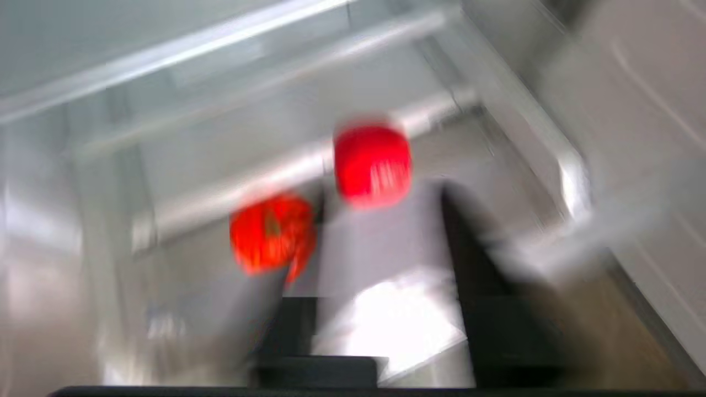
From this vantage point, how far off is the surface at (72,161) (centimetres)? Approximately 38.1cm
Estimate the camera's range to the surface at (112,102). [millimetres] Approximately 417mm
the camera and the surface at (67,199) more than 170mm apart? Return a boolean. True
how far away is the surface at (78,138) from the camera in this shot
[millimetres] Approximately 395mm
